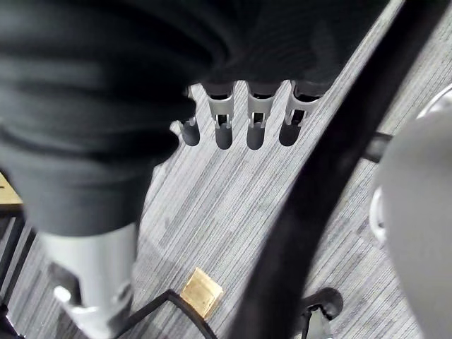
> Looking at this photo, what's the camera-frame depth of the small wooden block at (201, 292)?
About 0.665 m from the camera.
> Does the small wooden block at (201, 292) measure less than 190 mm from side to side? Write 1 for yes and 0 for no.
1
